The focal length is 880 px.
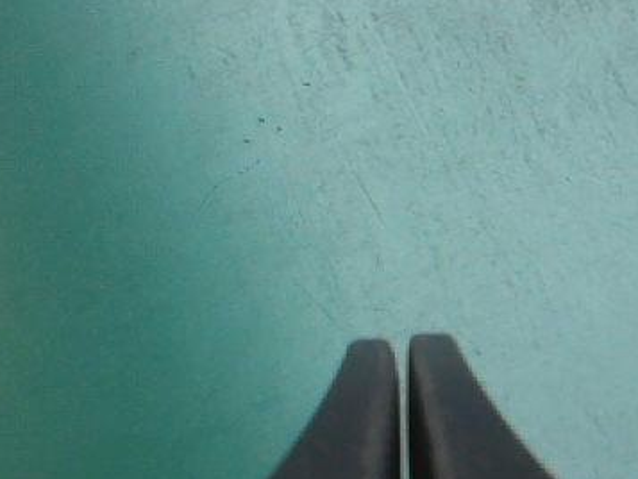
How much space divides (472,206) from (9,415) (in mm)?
222

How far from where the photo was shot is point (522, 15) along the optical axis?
44.4cm

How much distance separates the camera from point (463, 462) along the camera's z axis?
3.36 inches

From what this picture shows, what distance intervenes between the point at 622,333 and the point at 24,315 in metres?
0.266

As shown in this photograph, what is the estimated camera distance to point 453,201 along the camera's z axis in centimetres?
41.2

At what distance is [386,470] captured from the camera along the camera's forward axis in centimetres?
9.0

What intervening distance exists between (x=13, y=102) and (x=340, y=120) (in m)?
0.164

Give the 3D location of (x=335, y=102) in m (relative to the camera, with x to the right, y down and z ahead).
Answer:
(0.008, -0.068, 0.436)

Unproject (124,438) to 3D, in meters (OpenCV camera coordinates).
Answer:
(-0.081, 0.083, 0.390)

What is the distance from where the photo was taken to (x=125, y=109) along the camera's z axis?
445 millimetres

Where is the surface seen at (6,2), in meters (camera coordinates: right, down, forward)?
(-0.163, -0.125, 0.475)

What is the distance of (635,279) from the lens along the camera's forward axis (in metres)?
0.390

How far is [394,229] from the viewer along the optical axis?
1.345ft

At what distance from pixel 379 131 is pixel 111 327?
0.153 meters

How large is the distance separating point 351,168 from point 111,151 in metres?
0.117

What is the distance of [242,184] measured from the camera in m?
0.426

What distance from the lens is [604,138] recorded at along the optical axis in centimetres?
41.5

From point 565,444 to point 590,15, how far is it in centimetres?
21.6
